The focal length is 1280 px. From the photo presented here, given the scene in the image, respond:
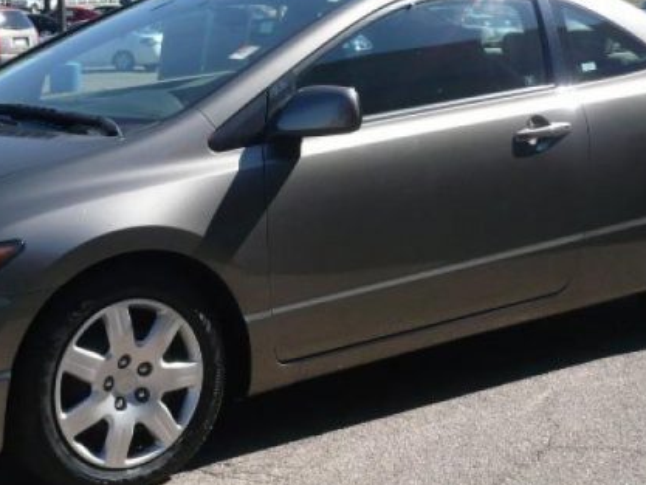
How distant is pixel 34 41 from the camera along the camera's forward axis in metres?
26.1

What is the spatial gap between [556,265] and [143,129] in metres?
1.81

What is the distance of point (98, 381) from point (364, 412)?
1319 millimetres

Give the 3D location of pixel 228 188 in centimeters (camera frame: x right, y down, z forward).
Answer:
(-31, -18, 413)

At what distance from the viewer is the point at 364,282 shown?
176 inches

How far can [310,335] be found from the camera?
437 centimetres

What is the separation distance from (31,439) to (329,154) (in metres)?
1.39

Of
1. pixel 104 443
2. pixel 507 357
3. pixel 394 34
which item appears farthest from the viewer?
pixel 507 357

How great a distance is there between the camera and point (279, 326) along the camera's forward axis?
4272mm

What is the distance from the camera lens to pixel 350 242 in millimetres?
4424

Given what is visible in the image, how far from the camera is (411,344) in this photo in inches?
185

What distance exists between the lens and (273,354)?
4.29 metres

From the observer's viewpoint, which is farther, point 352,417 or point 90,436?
point 352,417

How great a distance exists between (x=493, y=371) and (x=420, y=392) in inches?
17.2

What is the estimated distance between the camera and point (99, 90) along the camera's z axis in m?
4.68

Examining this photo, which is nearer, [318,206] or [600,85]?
[318,206]

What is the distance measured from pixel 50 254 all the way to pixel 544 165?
6.94ft

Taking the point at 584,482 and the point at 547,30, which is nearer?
the point at 584,482

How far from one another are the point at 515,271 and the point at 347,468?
111 centimetres

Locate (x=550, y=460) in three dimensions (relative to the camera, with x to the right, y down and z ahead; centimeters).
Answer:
(76, 73, 439)

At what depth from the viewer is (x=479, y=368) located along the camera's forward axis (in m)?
5.44

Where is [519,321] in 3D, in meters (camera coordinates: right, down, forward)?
(0.76, 0.31, 5.06)

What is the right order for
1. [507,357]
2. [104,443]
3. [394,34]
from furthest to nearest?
[507,357]
[394,34]
[104,443]
